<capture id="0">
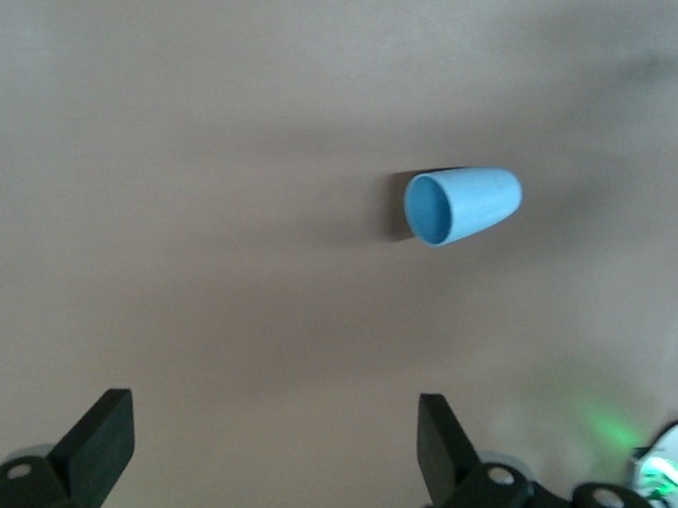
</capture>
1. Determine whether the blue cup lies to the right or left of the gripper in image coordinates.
right
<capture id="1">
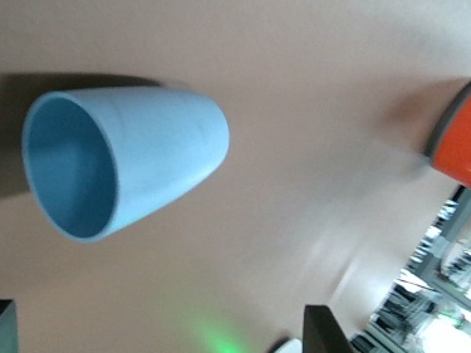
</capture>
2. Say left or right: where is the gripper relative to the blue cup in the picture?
right
